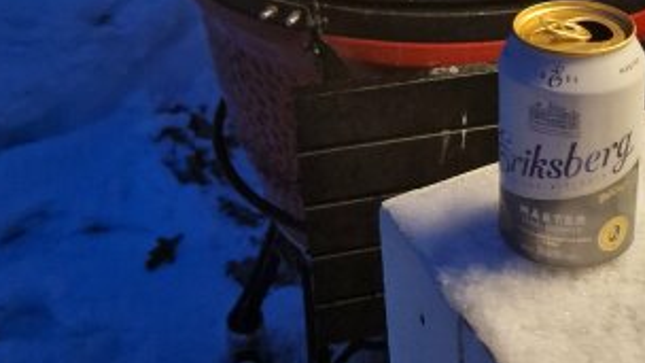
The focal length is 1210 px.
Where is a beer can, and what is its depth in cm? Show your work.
Location: (569, 132)
Endpoints: (565, 264), (573, 1)
Span in pixels = √((573 − 565)² + (264 − 1)²) = 263 px
Actual span ≈ 13.7 cm
Distance from the camera = focal length × actual span / span in pixels = 1210 × 13.7 / 263 = 63.0 cm
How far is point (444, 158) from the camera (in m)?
0.871
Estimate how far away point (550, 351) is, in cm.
60.6
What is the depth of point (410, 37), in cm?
89.4
